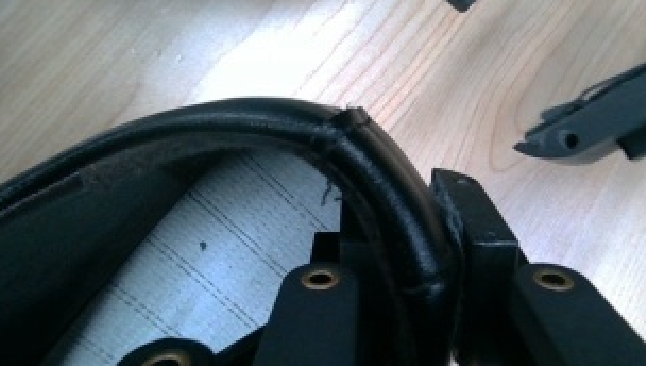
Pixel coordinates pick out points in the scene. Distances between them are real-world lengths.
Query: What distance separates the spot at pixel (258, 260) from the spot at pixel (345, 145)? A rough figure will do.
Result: About 12 cm apart.
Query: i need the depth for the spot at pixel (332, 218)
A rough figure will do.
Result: Close to 17 cm.
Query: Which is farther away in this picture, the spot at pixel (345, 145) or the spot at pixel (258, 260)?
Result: The spot at pixel (258, 260) sits farther back.
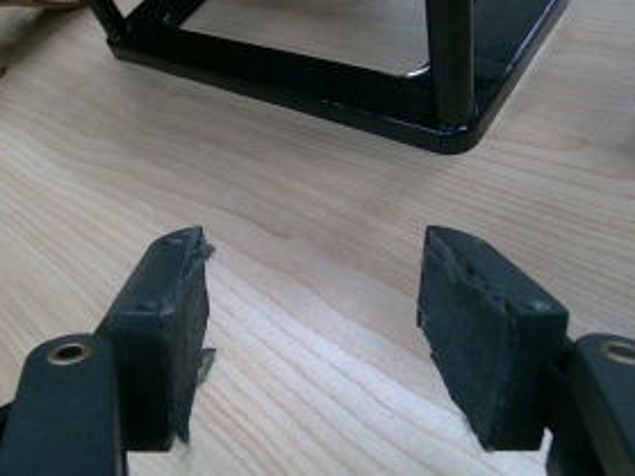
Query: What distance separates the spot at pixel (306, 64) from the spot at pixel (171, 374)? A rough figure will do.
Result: About 23 cm apart.
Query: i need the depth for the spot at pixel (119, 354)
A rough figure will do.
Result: Close to 7 cm.
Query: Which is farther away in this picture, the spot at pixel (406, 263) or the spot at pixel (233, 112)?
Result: The spot at pixel (233, 112) sits farther back.
